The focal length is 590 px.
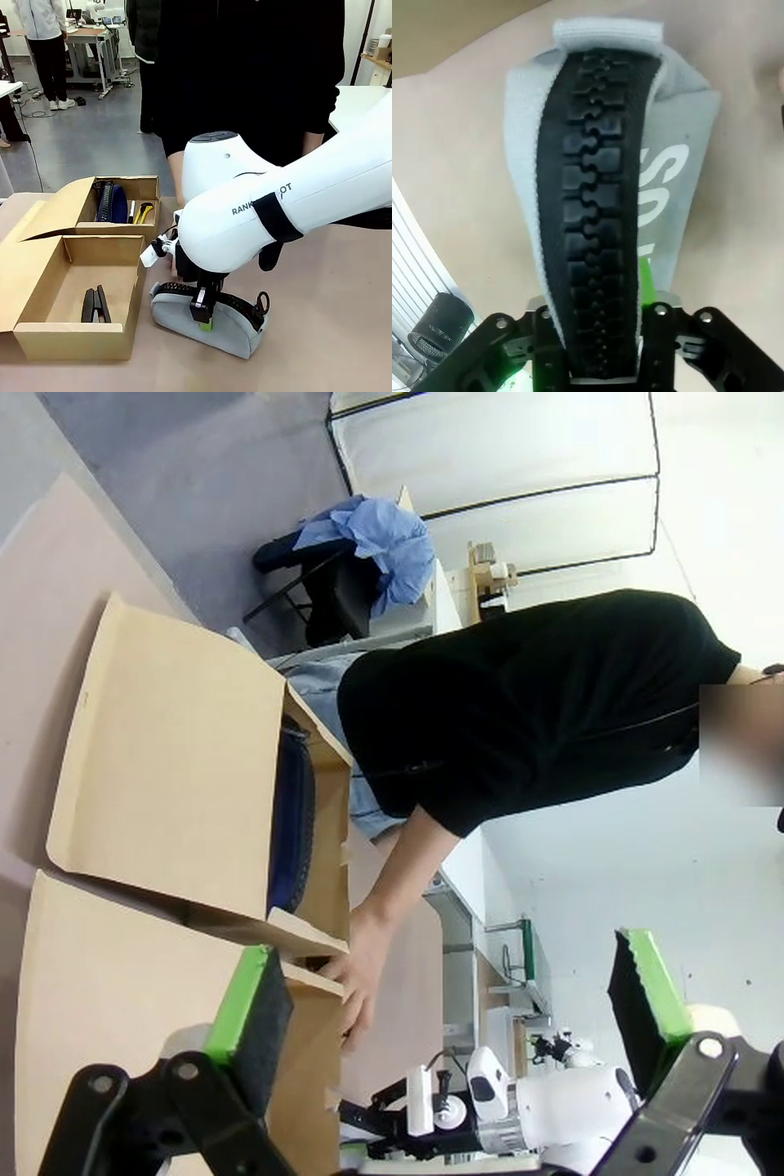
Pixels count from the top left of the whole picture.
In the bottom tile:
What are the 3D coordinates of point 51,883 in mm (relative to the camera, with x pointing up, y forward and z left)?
(-55, 295, 194)

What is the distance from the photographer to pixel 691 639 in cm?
74.5

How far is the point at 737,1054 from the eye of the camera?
87 millimetres

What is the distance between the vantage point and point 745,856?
332.4 centimetres

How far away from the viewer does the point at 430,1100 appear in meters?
0.563

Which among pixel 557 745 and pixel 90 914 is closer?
pixel 90 914

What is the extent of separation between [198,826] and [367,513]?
1991mm

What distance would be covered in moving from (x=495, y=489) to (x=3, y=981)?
10.660 ft

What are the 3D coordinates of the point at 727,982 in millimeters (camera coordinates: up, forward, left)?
(-1176, 2957, -1959)

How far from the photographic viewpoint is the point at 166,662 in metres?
0.471

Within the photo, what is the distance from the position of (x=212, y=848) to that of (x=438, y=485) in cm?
310.5

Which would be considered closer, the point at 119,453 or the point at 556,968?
the point at 119,453

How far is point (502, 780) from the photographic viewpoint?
0.801m

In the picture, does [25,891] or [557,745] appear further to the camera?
[557,745]

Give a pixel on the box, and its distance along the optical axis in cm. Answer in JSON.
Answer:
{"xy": [165, 769], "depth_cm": 44.1}

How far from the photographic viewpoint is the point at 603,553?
2997mm

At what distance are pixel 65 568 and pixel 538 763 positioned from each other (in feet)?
2.057

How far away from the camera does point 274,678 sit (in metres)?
0.556
